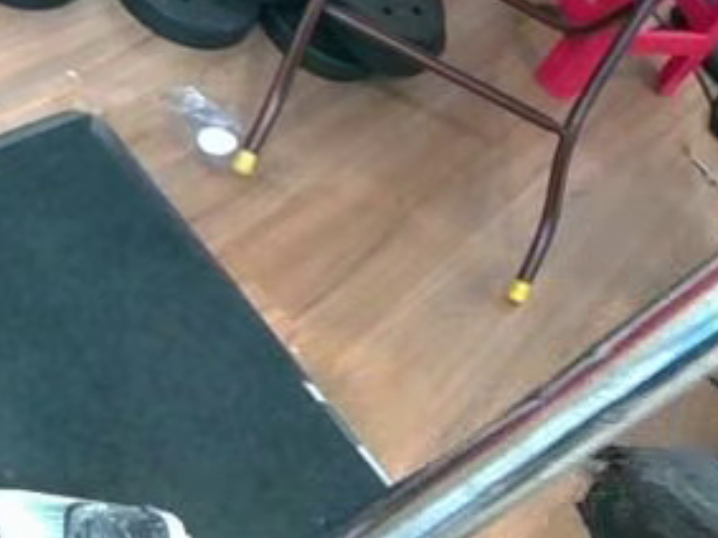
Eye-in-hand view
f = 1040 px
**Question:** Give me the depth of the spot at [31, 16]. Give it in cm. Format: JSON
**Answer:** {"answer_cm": 124}

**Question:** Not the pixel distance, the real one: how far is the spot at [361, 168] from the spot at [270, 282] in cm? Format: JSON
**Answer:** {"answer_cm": 27}

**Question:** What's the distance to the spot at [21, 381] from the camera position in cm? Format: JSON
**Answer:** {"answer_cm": 96}

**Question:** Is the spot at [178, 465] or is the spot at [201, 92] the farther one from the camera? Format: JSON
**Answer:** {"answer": "spot at [201, 92]"}

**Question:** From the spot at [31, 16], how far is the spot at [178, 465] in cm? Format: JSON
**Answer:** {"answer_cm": 60}

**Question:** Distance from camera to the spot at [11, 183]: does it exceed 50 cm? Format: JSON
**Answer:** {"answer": true}

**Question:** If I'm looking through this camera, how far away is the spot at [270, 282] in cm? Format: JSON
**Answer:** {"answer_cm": 122}

